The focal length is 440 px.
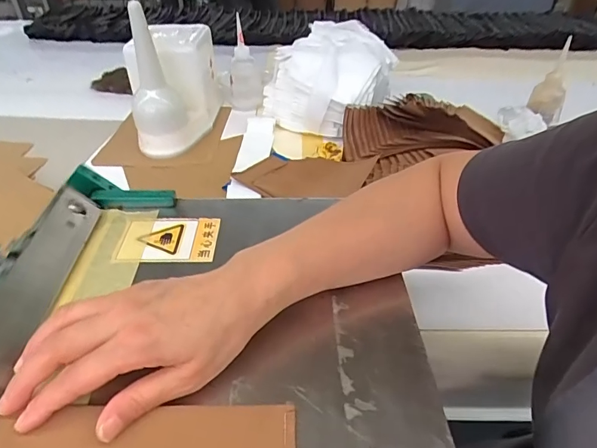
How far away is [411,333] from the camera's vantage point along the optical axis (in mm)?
320

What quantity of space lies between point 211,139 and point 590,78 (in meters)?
1.015

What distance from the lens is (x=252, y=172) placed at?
2.253 feet

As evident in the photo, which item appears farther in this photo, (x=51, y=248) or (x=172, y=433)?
(x=51, y=248)

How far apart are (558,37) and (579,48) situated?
0.072 meters

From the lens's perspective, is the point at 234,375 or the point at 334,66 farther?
the point at 334,66

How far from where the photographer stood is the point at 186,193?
0.737 meters

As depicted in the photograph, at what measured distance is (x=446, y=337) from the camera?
0.476 metres

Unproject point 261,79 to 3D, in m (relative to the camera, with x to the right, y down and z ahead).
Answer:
(-0.079, -0.306, 0.921)

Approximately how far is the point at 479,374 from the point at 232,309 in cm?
34.7

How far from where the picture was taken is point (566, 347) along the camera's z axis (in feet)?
0.844

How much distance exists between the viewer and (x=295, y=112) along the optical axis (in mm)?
800

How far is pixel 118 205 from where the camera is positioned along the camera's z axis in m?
0.430

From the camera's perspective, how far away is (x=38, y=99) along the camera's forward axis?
3.460 feet

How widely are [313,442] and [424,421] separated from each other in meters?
0.070

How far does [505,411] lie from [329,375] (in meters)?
0.366

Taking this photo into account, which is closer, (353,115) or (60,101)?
(353,115)

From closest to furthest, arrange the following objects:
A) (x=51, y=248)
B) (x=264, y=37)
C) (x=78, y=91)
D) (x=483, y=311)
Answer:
(x=51, y=248) < (x=483, y=311) < (x=78, y=91) < (x=264, y=37)

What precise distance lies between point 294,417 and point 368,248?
0.434 feet

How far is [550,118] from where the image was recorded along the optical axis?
812mm

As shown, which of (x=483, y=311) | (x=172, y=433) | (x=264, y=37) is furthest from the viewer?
(x=264, y=37)

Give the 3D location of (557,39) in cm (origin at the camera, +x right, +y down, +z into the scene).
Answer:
(72.9, -51.8, 122.3)

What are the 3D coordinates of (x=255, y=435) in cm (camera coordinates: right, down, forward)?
(-2.5, 12.3, 25.4)
